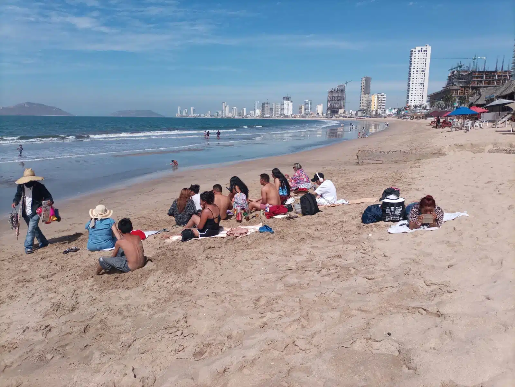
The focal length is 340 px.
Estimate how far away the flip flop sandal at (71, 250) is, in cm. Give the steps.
Edges: (62, 251), (79, 248)
Actual size ≈ 28.9 cm
Size in the image = √((79 - 62)² + (251 - 248)²) = 17 px
Depth = focal length · actual size / size in the image = 340 · 28.9 / 17 = 578.0 cm
